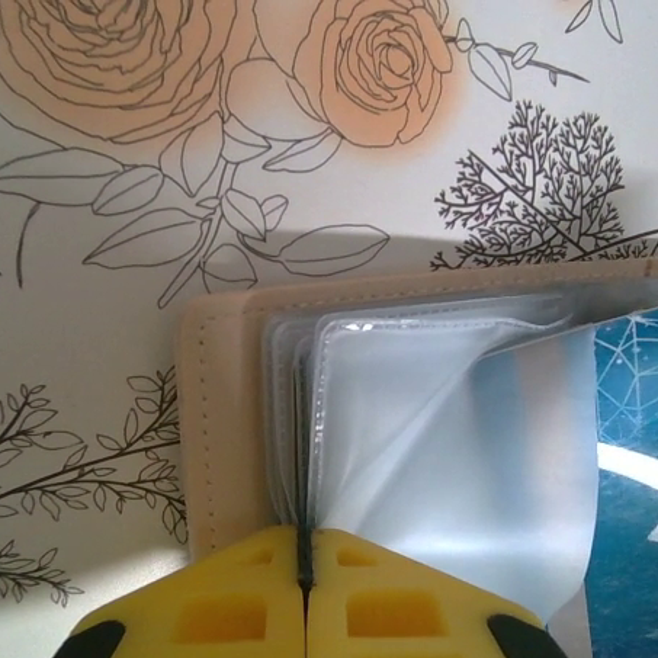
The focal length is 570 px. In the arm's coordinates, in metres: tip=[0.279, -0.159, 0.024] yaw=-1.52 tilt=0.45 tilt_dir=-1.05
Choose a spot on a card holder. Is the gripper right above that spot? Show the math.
Card holder: at (220, 436)
Going straight down, the gripper lands at: (290, 536)
Error right in the image ≈ -0.010 m
Error up in the image ≈ 0.020 m
Image right, in the arm's axes = (cos(yaw), sin(yaw)) = (cos(-1.52), sin(-1.52)) = (0.051, -0.999)
Image up, in the arm's axes = (-sin(yaw), cos(yaw)) = (0.999, 0.051)
Move = error right × image right + error up × image up = -0.010 × (0.051, -0.999) + 0.020 × (0.999, 0.051) = (0.019, 0.011) m
Target = tip + move = (0.279, -0.159) + (0.019, 0.011) = (0.298, -0.148) m
Length of the move = √(0.019² + 0.011²) = 0.022 m
Lined up (within 0.02 m)? 0.022 ≥ 0.02, so no
